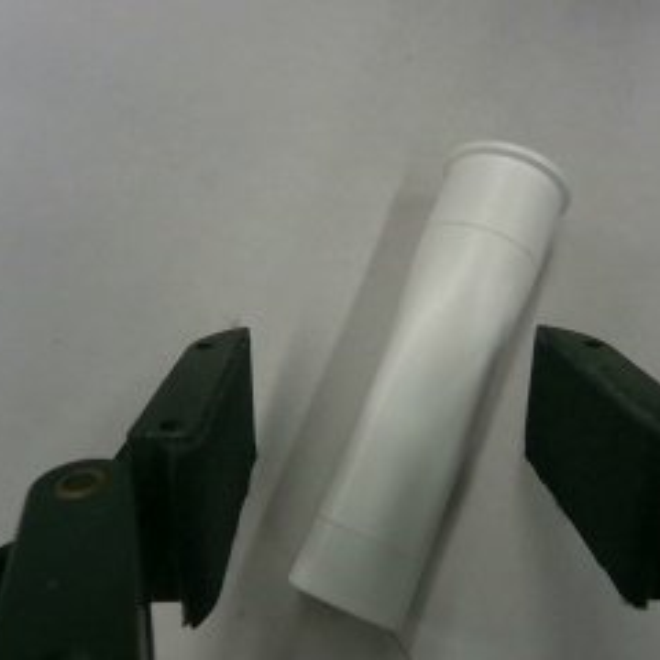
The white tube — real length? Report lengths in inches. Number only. 3.4
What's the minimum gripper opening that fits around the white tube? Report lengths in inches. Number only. 0.7
